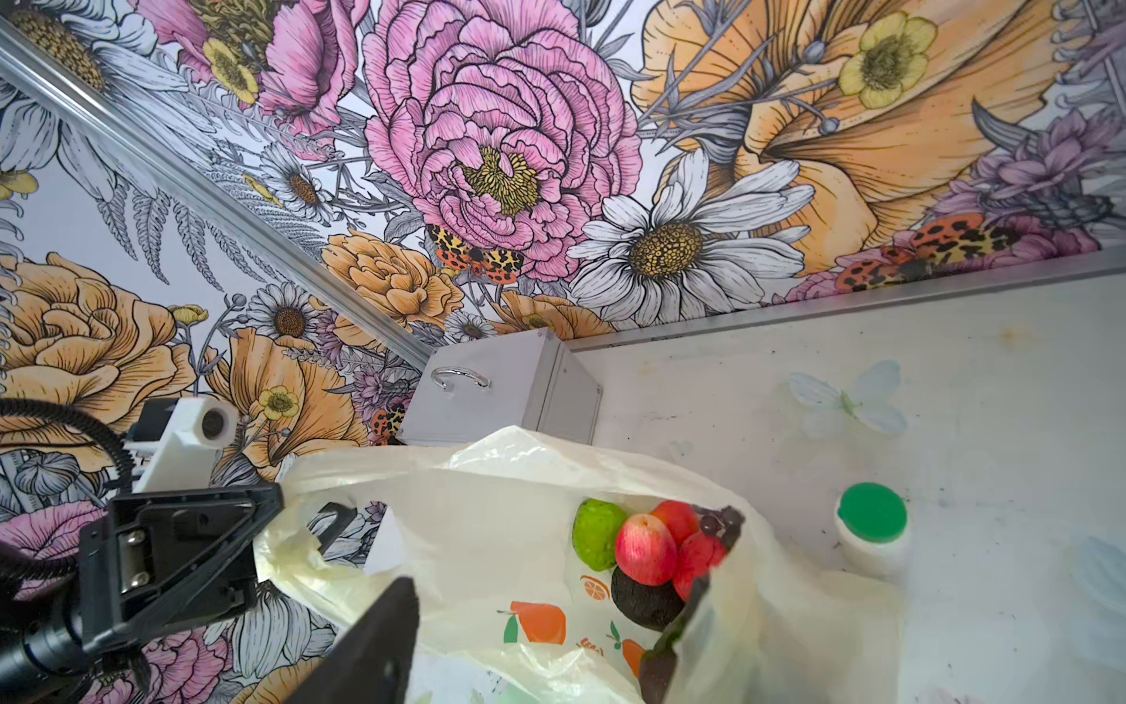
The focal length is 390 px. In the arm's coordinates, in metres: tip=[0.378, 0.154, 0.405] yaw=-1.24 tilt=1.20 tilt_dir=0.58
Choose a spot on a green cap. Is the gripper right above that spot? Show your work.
Green cap: at (874, 509)
Spot straight below the gripper: (781, 671)
Offset right in the image ~ 0.107 m
Offset up in the image ~ 0.087 m
Image right, in the arm's axes = (cos(yaw), sin(yaw)) = (cos(-1.24), sin(-1.24)) = (0.325, -0.946)
Image up, in the arm's axes = (-sin(yaw), cos(yaw)) = (0.946, 0.325)
Move = offset right * image right + offset up * image up = 0.107 * (0.325, -0.946) + 0.087 * (0.946, 0.325) = (0.117, -0.073) m
New position = tip + move = (0.378, 0.154) + (0.117, -0.073) = (0.495, 0.081) m
Distance to move = sqrt(0.117**2 + (-0.073)**2) = 0.138 m
Lined up (within 0.02 m)? 0.138 >= 0.02, so no
